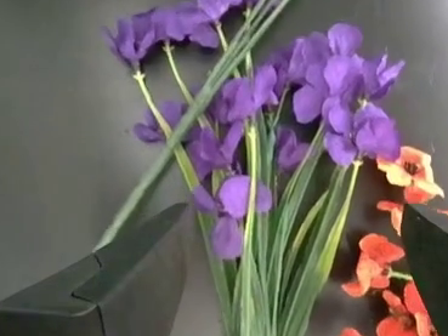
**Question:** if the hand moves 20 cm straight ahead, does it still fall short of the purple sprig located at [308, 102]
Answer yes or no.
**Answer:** No.

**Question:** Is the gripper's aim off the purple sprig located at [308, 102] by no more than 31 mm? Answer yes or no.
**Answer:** Yes.

